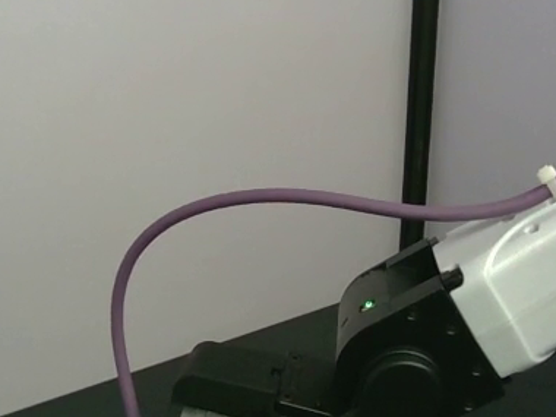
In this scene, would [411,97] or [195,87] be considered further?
[411,97]

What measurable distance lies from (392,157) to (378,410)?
0.794m

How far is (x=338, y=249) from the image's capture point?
0.996 metres

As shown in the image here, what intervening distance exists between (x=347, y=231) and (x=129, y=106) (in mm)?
411

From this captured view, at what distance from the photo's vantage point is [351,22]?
90.6 centimetres

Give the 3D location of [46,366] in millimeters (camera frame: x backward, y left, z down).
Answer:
(-739, 272, 185)

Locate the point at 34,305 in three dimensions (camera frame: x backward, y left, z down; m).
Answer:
(-0.715, 0.275, 0.109)

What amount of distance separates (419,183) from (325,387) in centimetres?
77.4

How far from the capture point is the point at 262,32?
821mm

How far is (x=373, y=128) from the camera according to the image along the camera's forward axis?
3.214 feet

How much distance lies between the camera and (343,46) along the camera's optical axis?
90.5 cm

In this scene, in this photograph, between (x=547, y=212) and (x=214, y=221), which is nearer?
(x=547, y=212)

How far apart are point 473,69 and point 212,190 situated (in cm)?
42.6

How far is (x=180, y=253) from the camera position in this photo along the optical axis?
818 millimetres

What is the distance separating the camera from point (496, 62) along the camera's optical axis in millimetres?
903

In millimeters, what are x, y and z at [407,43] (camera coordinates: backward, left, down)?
(-983, -198, -252)

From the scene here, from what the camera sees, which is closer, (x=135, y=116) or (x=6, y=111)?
(x=6, y=111)

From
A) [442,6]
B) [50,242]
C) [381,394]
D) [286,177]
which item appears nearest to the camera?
[381,394]

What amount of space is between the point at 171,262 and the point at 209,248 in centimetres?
5.7

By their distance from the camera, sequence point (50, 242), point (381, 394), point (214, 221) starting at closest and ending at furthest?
point (381, 394)
point (50, 242)
point (214, 221)

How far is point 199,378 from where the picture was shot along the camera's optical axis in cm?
29.3

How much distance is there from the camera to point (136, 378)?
2.501 feet

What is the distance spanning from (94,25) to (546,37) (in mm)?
569
